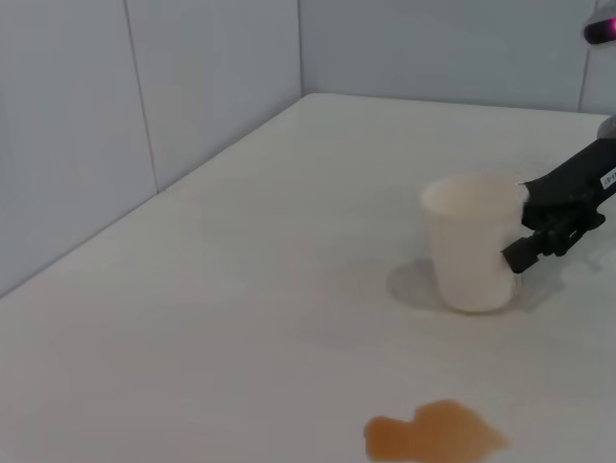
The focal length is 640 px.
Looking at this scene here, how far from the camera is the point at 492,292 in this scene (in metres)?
0.462

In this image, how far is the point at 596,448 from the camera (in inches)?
14.01

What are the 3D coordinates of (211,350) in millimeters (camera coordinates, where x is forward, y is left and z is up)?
(440, 67, -82)

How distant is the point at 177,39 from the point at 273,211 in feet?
0.693

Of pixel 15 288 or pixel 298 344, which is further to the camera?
pixel 15 288

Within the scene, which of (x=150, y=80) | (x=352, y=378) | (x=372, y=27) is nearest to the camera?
(x=352, y=378)

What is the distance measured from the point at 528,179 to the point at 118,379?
469mm

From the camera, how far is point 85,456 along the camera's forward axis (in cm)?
36.0

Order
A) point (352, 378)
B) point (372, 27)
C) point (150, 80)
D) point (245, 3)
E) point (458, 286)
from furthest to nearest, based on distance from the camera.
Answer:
point (372, 27), point (245, 3), point (150, 80), point (458, 286), point (352, 378)

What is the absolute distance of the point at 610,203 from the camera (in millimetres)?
624

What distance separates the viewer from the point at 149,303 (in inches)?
19.48

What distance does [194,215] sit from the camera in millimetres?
630

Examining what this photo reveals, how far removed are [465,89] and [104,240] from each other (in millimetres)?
560

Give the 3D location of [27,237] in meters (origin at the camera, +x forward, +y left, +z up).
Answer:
(0.521, 0.227, -0.005)

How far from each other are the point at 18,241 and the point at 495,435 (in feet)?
1.260

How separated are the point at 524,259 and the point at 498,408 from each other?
10.9cm

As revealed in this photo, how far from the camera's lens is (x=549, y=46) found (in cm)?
84.1

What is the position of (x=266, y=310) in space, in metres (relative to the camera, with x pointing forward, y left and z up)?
(0.481, 0.032, -0.060)

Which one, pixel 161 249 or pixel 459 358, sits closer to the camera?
pixel 459 358

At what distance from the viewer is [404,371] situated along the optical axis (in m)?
0.416

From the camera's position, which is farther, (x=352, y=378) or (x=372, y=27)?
(x=372, y=27)

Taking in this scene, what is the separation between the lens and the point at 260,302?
0.491 metres

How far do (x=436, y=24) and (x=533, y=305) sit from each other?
0.525 meters
